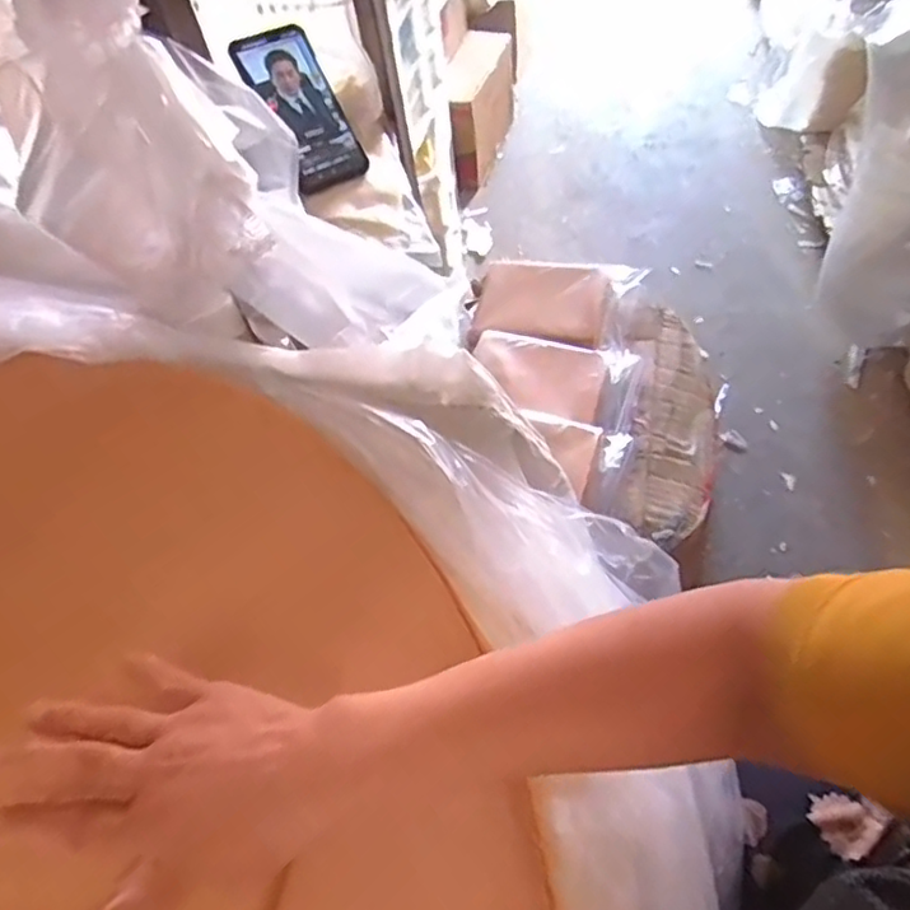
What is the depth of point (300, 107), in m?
0.723
